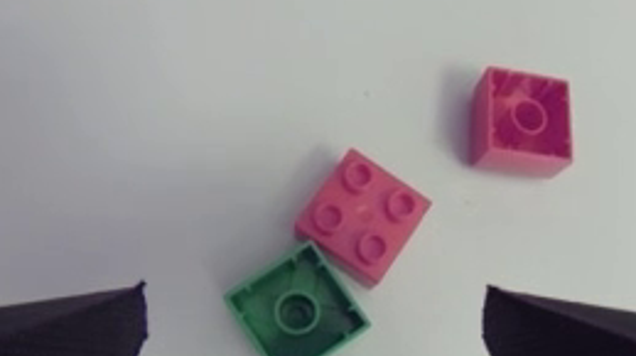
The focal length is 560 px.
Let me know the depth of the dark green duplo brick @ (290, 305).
6.5 inches
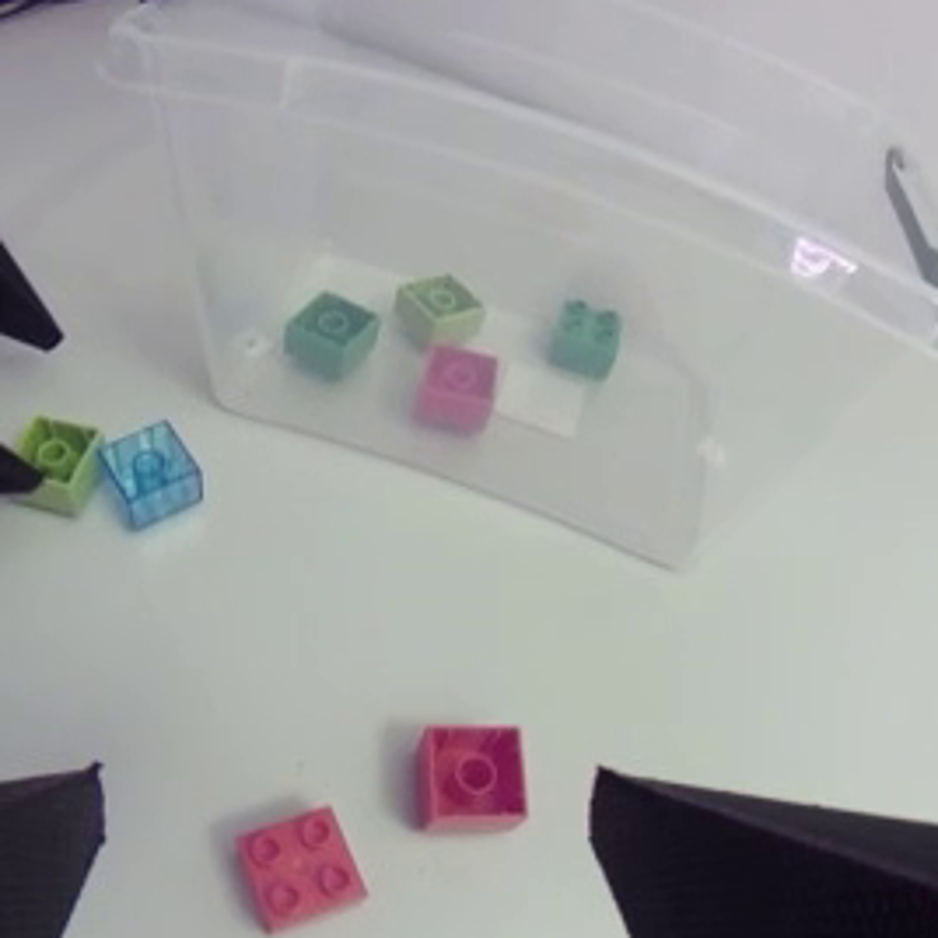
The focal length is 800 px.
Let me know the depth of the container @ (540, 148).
7.0 inches
